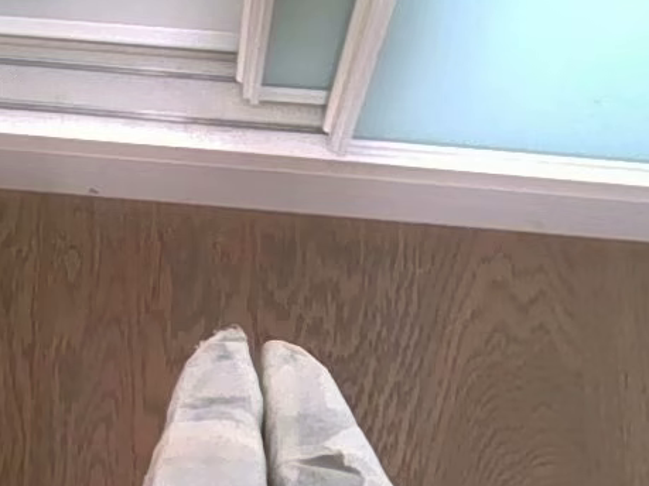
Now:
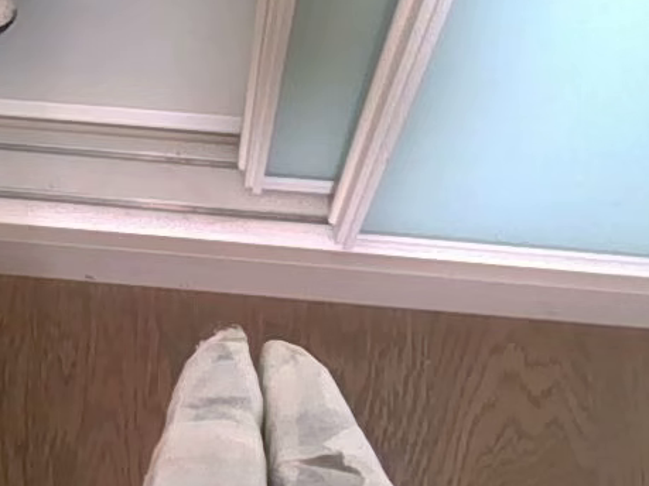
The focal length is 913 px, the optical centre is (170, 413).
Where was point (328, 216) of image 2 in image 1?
[322, 125]
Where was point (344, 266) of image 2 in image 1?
[338, 174]
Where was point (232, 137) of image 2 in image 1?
[230, 54]
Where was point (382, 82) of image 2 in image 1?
out of view
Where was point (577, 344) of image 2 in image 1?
[563, 254]
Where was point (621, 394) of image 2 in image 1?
[605, 301]
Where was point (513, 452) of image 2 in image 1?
[502, 355]
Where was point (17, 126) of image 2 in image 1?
[25, 43]
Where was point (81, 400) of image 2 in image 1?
[86, 306]
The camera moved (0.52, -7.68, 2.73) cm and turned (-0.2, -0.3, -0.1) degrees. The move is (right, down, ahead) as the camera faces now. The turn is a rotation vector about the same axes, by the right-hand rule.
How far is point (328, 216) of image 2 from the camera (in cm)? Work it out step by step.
Same point in image 1: (322, 125)
Lens distortion: small
Corrected for the turn = (322, 125) rotated by (0.2, 0.3, 0.1) degrees = (328, 122)
Shift in y = 122 − 216 = -94 px
Pixels from centre = 122 − 413 = -291 px
Depth = (focal length × move down − pixels from centre × move ahead) ÷ shift = (913 × (-7.68) − (-291) × 2.73) ÷ (-94) = (-7011.84 − (-794.43)) ÷ (-94) = -6217.41 ÷ (-94) = 66.1 cm
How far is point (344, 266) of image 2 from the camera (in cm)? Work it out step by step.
Same point in image 1: (338, 174)
Lens distortion: small
Corrected for the turn = (338, 174) rotated by (0.2, 0.3, 0.1) degrees = (344, 171)
Shift in y = 171 − 266 = -95 px
Pixels from centre = 171 − 413 = -242 px
Depth = (focal length × move down − pixels from centre × move ahead) ÷ shift = (913 × (-7.68) − (-242) × 2.73) ÷ (-95) = (-7011.84 − (-660.66)) ÷ (-95) = -6351.18 ÷ (-95) = 66.9 cm
